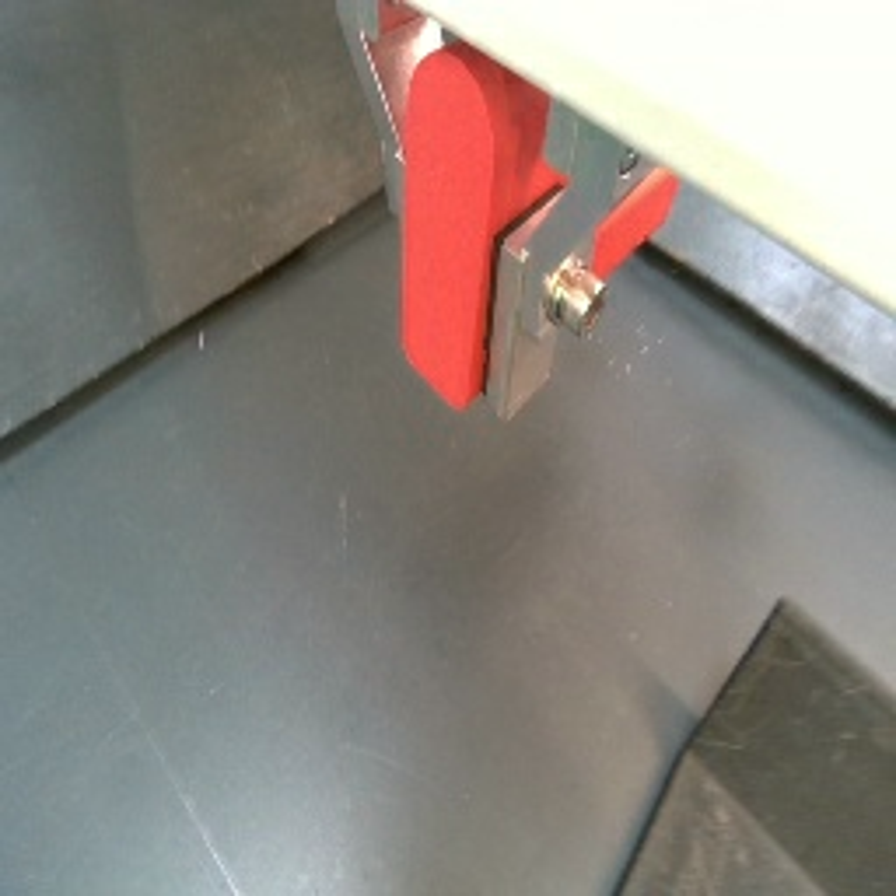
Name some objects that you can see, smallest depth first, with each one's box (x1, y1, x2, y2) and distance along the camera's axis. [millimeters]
dark gray metal block: [623, 606, 896, 896]; 141 mm
dark gray metal block: [0, 0, 382, 438]; 207 mm

